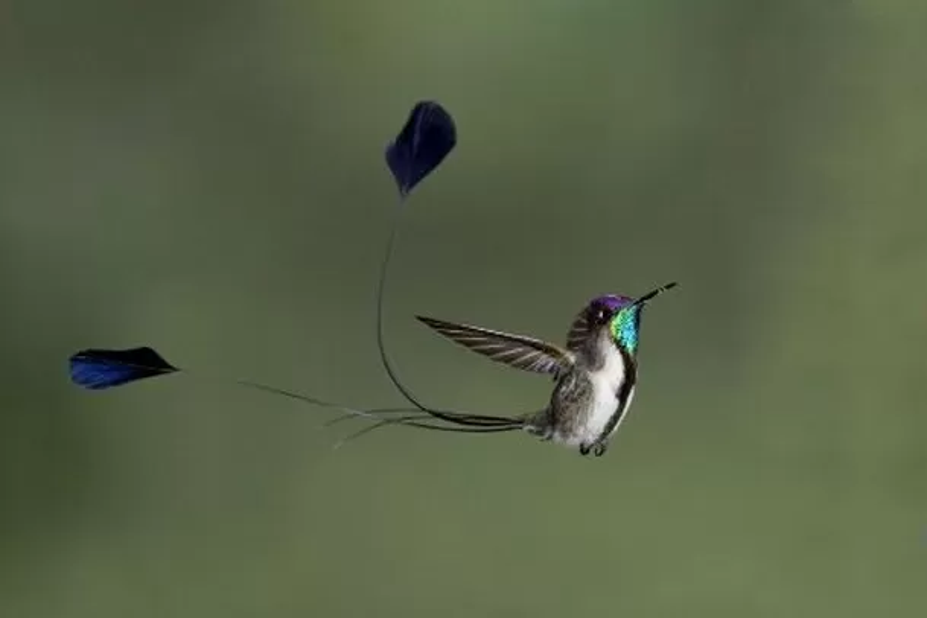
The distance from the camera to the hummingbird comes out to 51 cm.
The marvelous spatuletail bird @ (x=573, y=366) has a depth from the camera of 51 cm.
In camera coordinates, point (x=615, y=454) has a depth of 53 cm.
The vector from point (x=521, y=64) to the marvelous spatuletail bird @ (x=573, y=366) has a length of 10 cm.
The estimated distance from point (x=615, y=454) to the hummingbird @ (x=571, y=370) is 4 cm.
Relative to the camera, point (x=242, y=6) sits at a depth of 53 cm.
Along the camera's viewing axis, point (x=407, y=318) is 53 cm out.
